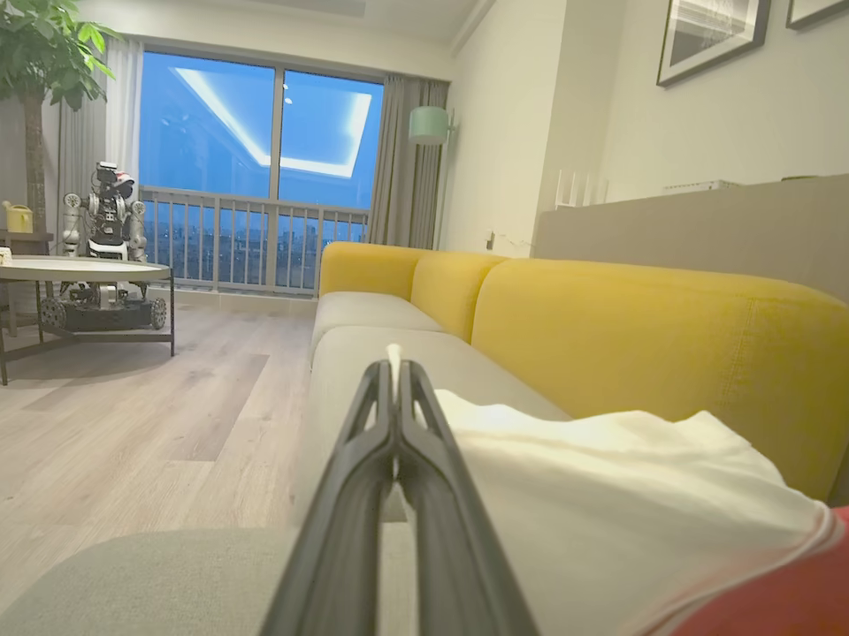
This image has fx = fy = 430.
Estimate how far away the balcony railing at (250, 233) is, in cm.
340.7
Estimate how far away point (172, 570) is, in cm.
37.3
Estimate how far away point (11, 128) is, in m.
2.49
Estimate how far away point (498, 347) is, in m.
1.39
